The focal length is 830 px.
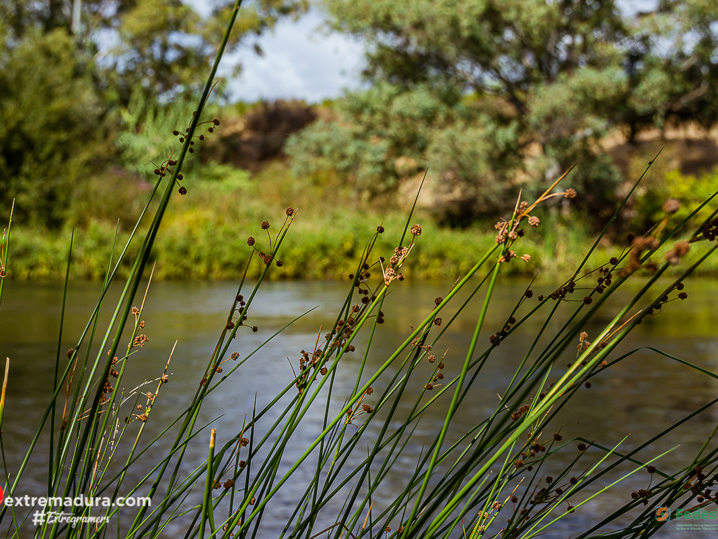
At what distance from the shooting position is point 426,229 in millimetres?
17570

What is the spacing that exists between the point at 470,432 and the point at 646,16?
19875 mm

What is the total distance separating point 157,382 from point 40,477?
185 cm

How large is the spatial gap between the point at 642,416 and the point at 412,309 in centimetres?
549

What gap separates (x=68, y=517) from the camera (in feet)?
4.65

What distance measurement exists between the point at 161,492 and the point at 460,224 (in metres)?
18.2

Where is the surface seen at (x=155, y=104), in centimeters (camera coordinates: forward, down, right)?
(2756, -548, -675)

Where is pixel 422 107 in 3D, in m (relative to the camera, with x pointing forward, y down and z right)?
(19.60, -3.80, 1.49)

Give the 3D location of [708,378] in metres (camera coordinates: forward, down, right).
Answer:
(5.36, 0.70, 2.23)

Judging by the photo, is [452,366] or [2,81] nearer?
[452,366]

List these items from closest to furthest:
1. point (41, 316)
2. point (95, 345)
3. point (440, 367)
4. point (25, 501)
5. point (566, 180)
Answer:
point (440, 367) → point (25, 501) → point (95, 345) → point (41, 316) → point (566, 180)

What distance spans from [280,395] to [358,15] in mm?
19308

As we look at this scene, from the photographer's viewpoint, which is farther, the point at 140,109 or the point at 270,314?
the point at 140,109

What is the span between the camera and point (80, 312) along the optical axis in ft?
29.2

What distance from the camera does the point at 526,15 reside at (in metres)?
18.4

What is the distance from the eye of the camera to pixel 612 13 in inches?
764

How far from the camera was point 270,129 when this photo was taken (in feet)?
103

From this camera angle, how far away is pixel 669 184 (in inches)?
827

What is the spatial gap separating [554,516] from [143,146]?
71.6ft

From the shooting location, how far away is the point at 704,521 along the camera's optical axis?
276 centimetres

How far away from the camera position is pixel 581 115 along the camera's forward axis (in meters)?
19.0

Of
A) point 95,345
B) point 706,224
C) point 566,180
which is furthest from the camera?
point 566,180

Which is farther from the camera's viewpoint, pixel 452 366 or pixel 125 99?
pixel 125 99
